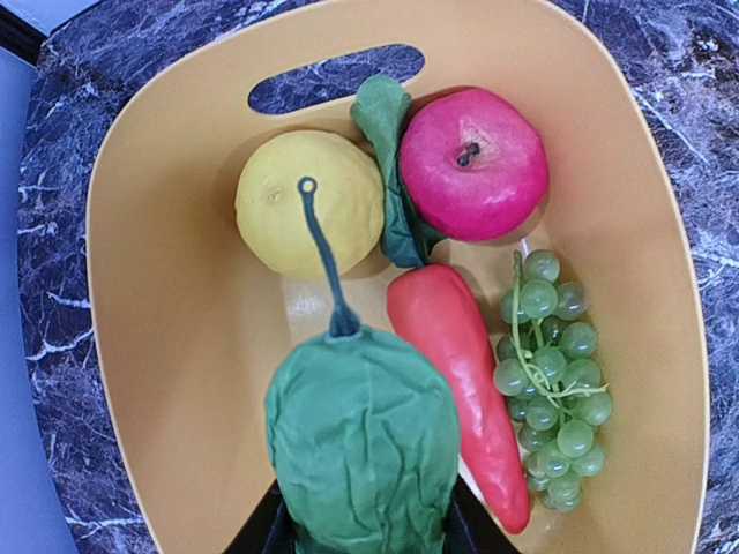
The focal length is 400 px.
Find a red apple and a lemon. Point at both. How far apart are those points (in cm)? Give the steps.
Red apple: at (473, 158), depth: about 16.5 cm
Lemon: at (270, 219), depth: about 16.7 cm
Difference in the image plane: about 9.3 cm
Depth difference = 16.7 - 16.5 = 0.2 cm
Total distance = sqrt(difference in the image plane^2 + depth difference^2) = sqrt(9.3^2 + 0.2^2) = 9.3 cm
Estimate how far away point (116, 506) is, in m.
0.251
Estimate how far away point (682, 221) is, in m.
0.206
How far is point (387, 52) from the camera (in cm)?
23.7
